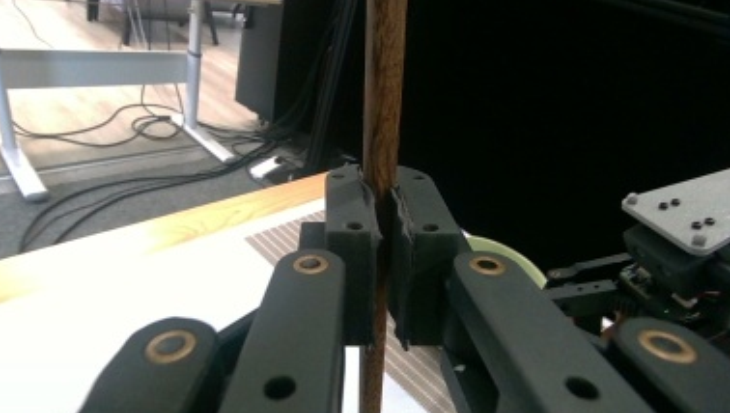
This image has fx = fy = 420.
In this image, which is closer: the surface at x=47, y=211 or the surface at x=288, y=47? Use a full sentence.
Answer: The nearer to the camera, of the surface at x=47, y=211 and the surface at x=288, y=47, is the surface at x=47, y=211.
In this image, which is closer: the surface at x=315, y=39 or the surface at x=537, y=385? Use a full sentence.
Answer: The nearer to the camera, of the surface at x=315, y=39 and the surface at x=537, y=385, is the surface at x=537, y=385.
In this image, which is closer: the surface at x=217, y=165 or the surface at x=242, y=99? Use a full sentence.
Answer: The nearer to the camera, of the surface at x=217, y=165 and the surface at x=242, y=99, is the surface at x=217, y=165.
Estimate how far from the lens the surface at x=62, y=232 is. Use a full sentence.
Answer: The camera sees the surface at x=62, y=232 at a depth of 4.2 ft.
Calculate the distance from the surface at x=217, y=165 to the surface at x=62, y=232. Use a full sentence.
Answer: The actual distance between the surface at x=217, y=165 and the surface at x=62, y=232 is close to 2.3 ft.
